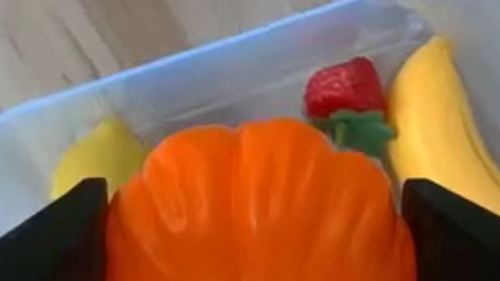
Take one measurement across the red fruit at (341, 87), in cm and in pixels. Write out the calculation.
Physical size ≈ 2.9 cm
Edge pixels: (305, 91), (379, 83)
Size in pixels = sqrt((379 - 305)^2 + (91 - 83)^2) = 74 px
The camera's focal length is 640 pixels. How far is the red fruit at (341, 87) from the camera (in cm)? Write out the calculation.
Depth = focal length * physical size / size in pixels = 640 * 2.9 / 74 = 25.1 cm
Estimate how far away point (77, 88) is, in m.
0.272
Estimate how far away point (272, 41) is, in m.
0.274
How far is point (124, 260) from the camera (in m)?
0.094
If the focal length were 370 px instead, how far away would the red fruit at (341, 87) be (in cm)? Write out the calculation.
Depth = focal length * physical size / size in pixels = 370 * 2.9 / 74 = 14.5 cm
